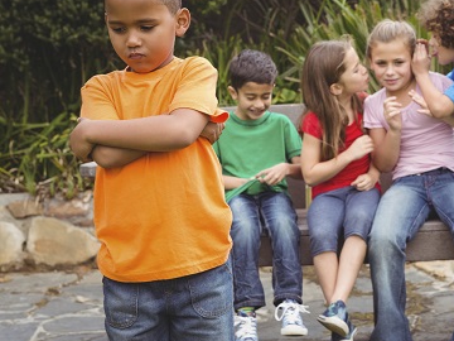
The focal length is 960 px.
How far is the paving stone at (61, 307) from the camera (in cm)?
513.9
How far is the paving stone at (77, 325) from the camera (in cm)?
480.5
